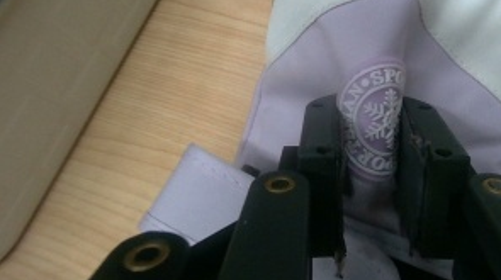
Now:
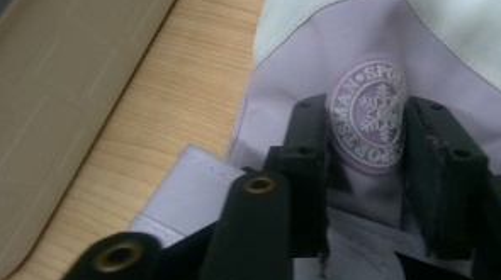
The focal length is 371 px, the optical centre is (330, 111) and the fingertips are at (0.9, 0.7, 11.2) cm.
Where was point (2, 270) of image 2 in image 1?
out of view
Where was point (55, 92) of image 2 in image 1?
[40, 91]
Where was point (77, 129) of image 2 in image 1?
[62, 127]
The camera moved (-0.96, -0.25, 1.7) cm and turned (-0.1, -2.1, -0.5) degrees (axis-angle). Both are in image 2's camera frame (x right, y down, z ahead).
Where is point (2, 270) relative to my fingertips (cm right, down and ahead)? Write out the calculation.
In image 1: out of view, so can't triangulate
Depth ≈ 17.0 cm
Right of the camera ≈ -15.2 cm
Down from the camera ≈ 7.4 cm
From the fingertips = (right, down, depth) − fingertips = (-15.2, 7.4, 17.0) − (0.9, 0.7, 11.2) = (-16.1, 6.7, 5.8) cm
If I closed now, would that point be between the fingertips? no
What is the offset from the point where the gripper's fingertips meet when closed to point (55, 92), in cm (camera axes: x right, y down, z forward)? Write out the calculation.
In image 1: (40, 91)
Lens distortion: small
Without the rotation = (40, 91) rotated by (0.1, 2.1, 0.5) degrees = (61, 89)
Shift in x = 61 − 55 = 6 px, too small to triangulate
Depth ≈ 17.0 cm
Right of the camera ≈ -12.8 cm
Down from the camera ≈ -0.9 cm
From the fingertips = (right, down, depth) − fingertips = (-12.8, -0.9, 17.0) − (0.9, 0.7, 11.2) = (-13.7, -1.6, 5.8) cm
If I closed now, would that point be between the fingertips? no
